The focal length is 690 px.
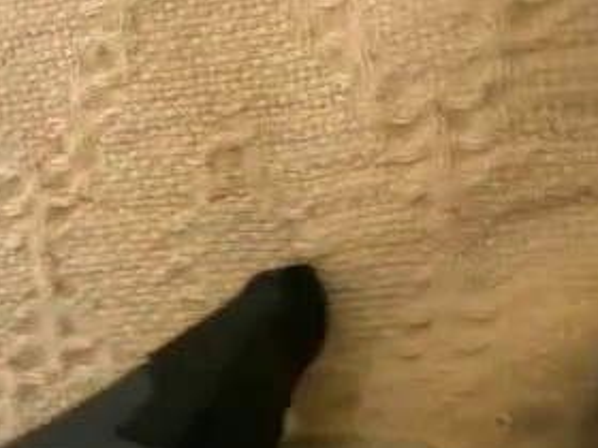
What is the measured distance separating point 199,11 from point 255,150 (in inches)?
1.01

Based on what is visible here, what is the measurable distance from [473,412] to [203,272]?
4.9cm

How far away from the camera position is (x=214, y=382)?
72 millimetres

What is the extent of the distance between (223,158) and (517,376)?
57 mm

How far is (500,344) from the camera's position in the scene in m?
0.09

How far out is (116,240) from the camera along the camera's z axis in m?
0.12

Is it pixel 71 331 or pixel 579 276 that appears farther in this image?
pixel 71 331

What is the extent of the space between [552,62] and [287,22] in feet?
0.14

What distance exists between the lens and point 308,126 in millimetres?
107

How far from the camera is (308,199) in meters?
0.11

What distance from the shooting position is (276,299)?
0.315ft

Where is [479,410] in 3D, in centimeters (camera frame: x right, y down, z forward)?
(2.4, 2.5, 9.3)

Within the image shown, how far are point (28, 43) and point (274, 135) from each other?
0.05 metres

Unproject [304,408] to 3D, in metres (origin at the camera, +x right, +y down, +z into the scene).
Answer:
(0.001, 0.028, 0.106)

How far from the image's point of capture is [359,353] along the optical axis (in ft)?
0.34

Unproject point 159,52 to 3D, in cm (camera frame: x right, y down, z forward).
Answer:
(-2.3, -2.9, 11.8)

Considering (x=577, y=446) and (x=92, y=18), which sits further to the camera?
(x=92, y=18)

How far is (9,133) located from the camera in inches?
5.04

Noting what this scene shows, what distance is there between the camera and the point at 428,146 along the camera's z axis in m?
0.10

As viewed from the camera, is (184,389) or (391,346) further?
(391,346)

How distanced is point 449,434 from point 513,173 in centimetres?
3.7
